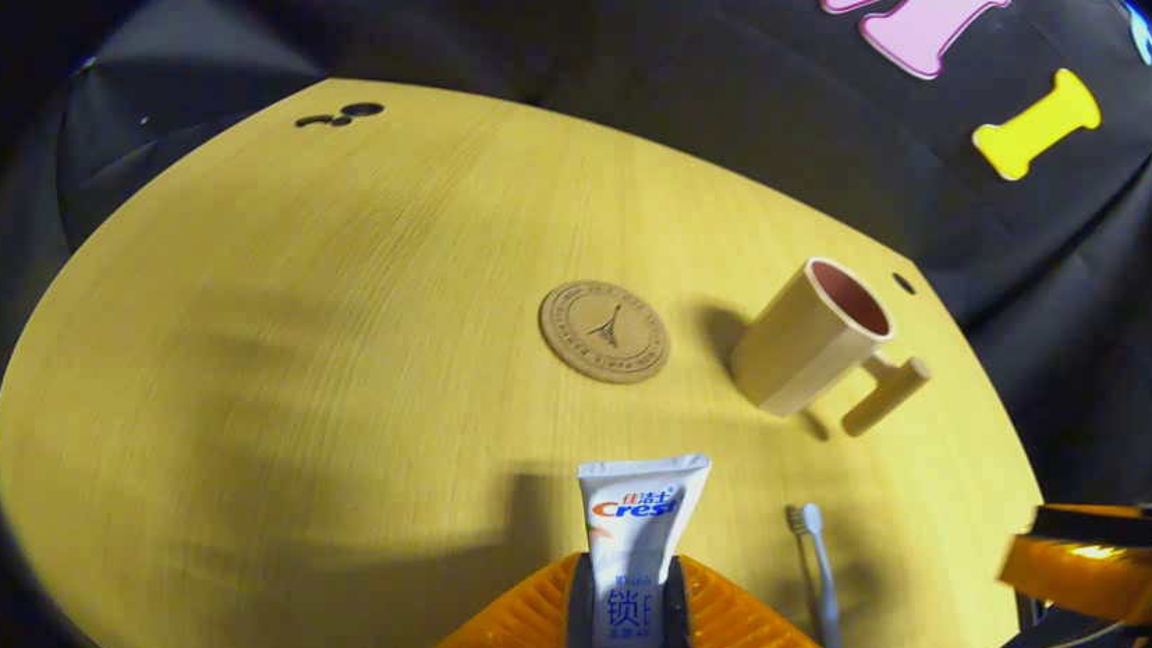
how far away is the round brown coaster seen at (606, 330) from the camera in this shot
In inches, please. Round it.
About 11in.
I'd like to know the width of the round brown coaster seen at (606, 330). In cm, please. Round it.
About 9cm.
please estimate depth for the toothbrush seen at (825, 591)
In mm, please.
About 217mm.
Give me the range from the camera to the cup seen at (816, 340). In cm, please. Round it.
About 25cm.
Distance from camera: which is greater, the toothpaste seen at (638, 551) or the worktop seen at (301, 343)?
The worktop.
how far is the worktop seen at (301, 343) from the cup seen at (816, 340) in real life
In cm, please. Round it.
About 29cm.
